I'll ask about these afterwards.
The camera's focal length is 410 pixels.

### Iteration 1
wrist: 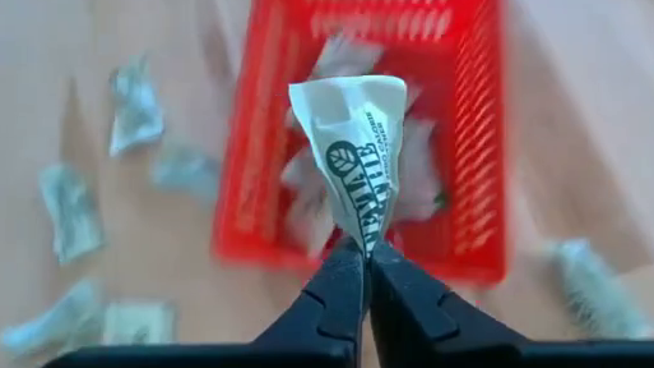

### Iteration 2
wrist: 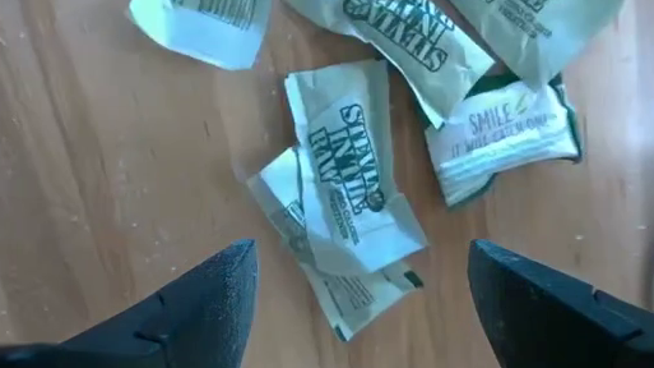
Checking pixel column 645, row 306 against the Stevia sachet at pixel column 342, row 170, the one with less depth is the Stevia sachet at pixel column 342, row 170.
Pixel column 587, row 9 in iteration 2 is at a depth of 12 centimeters.
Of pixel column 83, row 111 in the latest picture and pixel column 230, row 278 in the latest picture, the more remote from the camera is pixel column 83, row 111 in the latest picture.
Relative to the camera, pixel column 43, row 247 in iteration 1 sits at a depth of 24 centimeters.
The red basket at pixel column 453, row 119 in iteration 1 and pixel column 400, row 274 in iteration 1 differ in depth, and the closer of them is pixel column 400, row 274 in iteration 1.
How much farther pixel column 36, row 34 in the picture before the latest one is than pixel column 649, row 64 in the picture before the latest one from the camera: 7 centimeters.
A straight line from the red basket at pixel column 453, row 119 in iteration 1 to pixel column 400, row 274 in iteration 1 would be 16 centimeters long.
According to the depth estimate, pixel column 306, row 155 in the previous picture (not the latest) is 22 centimeters from the camera.
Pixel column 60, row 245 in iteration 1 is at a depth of 24 centimeters.
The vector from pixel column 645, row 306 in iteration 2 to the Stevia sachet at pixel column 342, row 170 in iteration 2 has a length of 13 centimeters.
